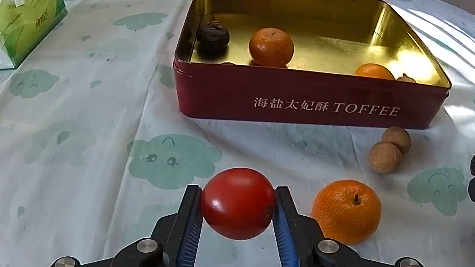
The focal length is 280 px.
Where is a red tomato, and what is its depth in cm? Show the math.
Position in the image: (238, 197)
Edges: (237, 167), (237, 239)
Size in the image = 239 - 167 = 72 px
True size ≈ 2.9 cm
Depth = focal length · true size / size in the image = 280 · 2.9 / 72 = 11.3 cm
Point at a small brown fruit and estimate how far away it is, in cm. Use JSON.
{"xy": [383, 157], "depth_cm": 17.6}
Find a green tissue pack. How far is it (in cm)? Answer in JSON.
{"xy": [31, 8], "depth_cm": 26.6}
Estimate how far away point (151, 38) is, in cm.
29.0
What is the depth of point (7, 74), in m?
0.246
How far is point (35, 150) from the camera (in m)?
0.183
